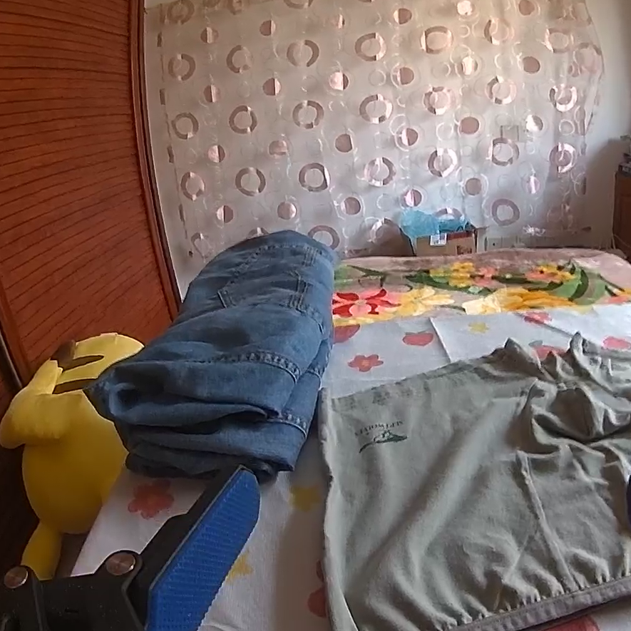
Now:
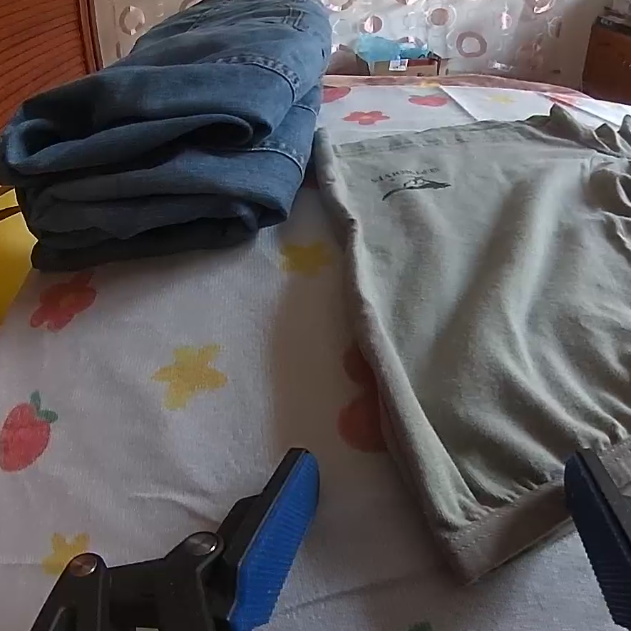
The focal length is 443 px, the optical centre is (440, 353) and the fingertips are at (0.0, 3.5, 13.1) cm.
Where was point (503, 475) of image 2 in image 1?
out of view
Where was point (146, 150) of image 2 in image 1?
[200, 421]
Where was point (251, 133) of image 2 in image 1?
[266, 416]
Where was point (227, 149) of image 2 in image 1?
[252, 424]
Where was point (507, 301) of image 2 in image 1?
[411, 538]
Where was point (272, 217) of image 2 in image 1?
[284, 468]
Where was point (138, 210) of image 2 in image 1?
[199, 459]
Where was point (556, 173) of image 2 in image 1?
[489, 418]
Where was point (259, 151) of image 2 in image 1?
[274, 423]
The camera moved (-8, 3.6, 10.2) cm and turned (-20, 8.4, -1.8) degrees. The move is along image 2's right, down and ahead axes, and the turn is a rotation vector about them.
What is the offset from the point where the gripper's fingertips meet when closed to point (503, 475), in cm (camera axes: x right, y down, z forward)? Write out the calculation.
In image 1: out of view, so can't triangulate
Depth ≈ 11.9 cm
Right of the camera ≈ 1.8 cm
Down from the camera ≈ 3.4 cm
Offset = (right, down, depth) - fingertips = (1.8, 3.4, 11.9) - (0.0, 3.5, 13.1) = (1.8, -0.1, -1.2) cm
Is that point where the fingertips would close? yes
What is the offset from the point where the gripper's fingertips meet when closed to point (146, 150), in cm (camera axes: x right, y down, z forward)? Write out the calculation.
In image 1: (200, 421)
Lens distortion: too large to triangulate
Depth ≈ 14.1 cm
Right of the camera ≈ -12.4 cm
Down from the camera ≈ -8.6 cm
Offset = (right, down, depth) - fingertips = (-12.4, -8.6, 14.1) - (0.0, 3.5, 13.1) = (-12.4, -12.1, 1.0) cm
Is that point where the fingertips would close? no
